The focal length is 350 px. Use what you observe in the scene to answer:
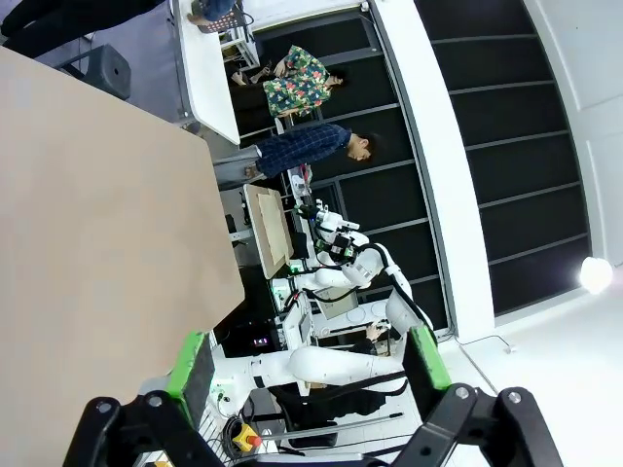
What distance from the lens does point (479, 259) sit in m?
4.565

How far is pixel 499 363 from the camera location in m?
3.694

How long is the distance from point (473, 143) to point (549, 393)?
3324 mm

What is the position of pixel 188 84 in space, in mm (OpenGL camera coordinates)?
(-445, 563, -1148)

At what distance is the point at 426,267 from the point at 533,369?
2.161 m

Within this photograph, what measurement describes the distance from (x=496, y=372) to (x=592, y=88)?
3.814 meters

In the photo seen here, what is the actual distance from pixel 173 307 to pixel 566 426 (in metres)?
3.272

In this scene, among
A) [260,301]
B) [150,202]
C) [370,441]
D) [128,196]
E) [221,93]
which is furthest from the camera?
[370,441]

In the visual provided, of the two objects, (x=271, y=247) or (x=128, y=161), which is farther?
(x=271, y=247)

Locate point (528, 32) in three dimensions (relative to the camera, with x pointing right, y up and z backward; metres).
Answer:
(3.348, 3.182, -4.032)

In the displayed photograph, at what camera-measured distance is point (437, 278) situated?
4.942 meters

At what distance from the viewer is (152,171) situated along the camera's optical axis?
2.534 ft

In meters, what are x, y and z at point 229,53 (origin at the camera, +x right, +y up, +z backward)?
(-0.845, 1.918, -3.252)

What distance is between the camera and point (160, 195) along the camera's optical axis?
79.1 cm

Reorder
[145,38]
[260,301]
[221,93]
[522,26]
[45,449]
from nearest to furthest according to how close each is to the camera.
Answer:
[45,449] < [221,93] < [260,301] < [145,38] < [522,26]

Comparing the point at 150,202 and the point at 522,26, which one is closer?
the point at 150,202

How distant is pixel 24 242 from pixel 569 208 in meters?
5.879

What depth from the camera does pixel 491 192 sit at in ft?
14.622

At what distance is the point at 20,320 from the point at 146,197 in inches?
17.52

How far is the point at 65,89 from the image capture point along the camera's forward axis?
0.475 m

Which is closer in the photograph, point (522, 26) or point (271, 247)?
point (271, 247)

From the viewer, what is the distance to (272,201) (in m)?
2.610

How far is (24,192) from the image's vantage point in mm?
372
